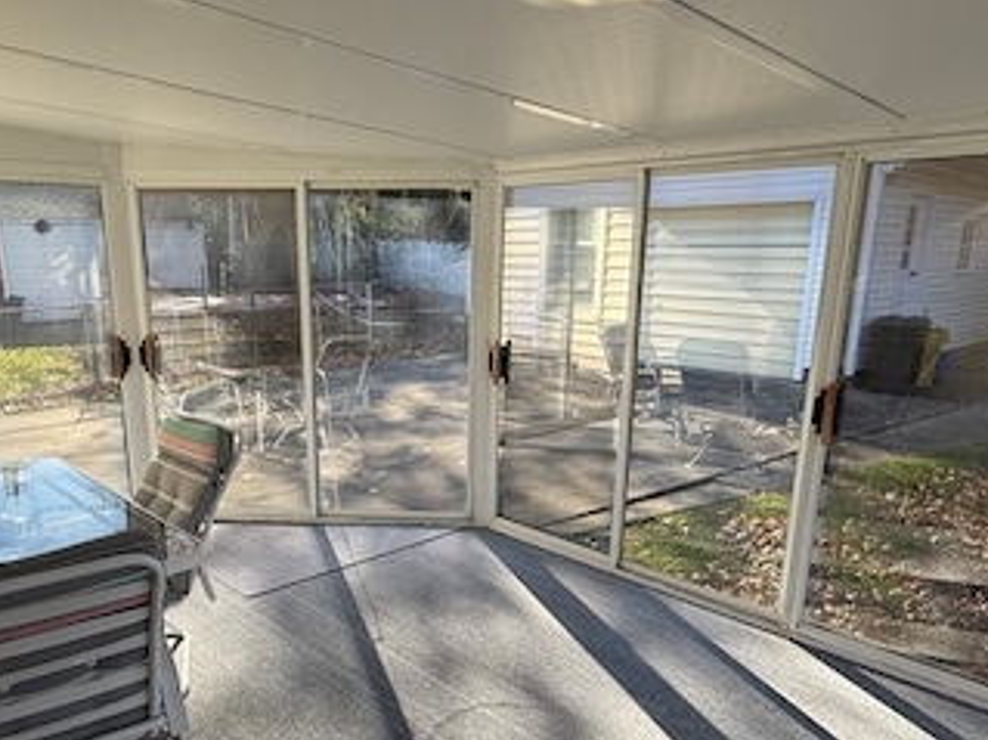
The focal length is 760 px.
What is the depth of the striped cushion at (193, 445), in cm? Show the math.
Opposite edges: (159, 430), (237, 456)
Real span ≈ 30.4 cm
Span in the image = √((237 - 159)² + (456 - 430)²) = 82 px
Depth = focal length · real span / span in the image = 760 · 30.4 / 82 = 281.8 cm
